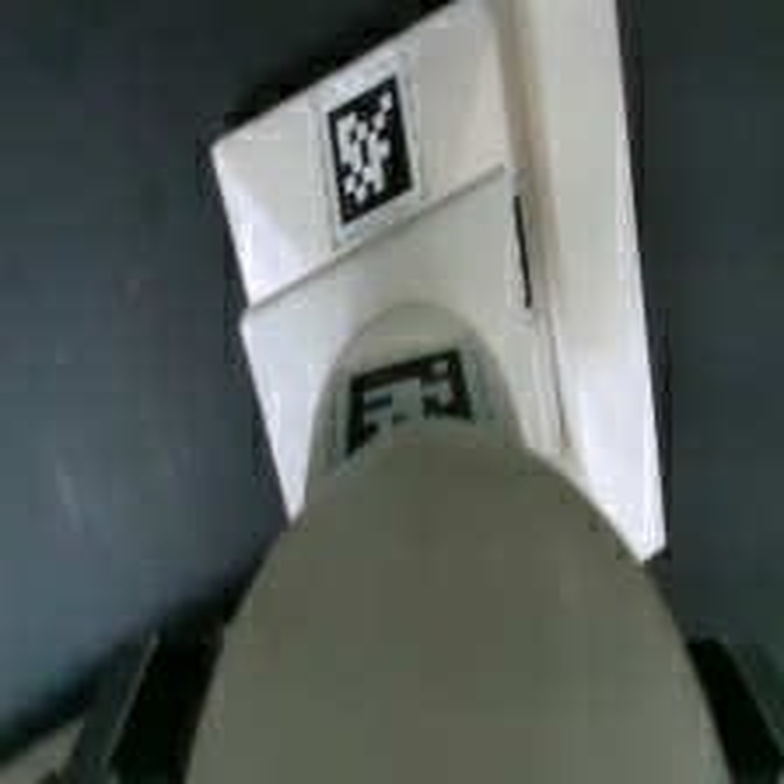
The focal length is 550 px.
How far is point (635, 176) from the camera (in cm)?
17.3
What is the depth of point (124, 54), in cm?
15.7
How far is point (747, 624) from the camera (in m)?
0.21
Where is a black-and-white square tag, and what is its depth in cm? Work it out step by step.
Position in the image: (369, 141)
Opposite edges: (322, 156), (413, 145)
Size in the image = sqrt((413 - 322)**2 + (156 - 145)**2) = 92 px
Actual size ~ 2.4 cm
Depth = focal length * actual size / size in the image = 550 * 2.4 / 92 = 14.3 cm
